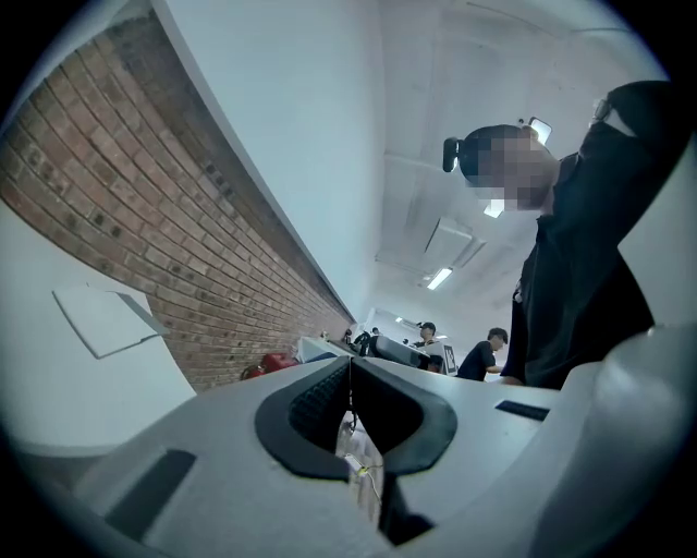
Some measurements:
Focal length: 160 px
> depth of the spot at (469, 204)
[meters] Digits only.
1.851
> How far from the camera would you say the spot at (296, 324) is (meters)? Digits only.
1.649
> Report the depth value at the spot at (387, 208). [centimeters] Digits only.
265.7
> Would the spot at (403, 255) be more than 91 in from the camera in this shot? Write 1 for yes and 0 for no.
1
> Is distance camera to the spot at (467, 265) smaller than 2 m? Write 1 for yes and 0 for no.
0
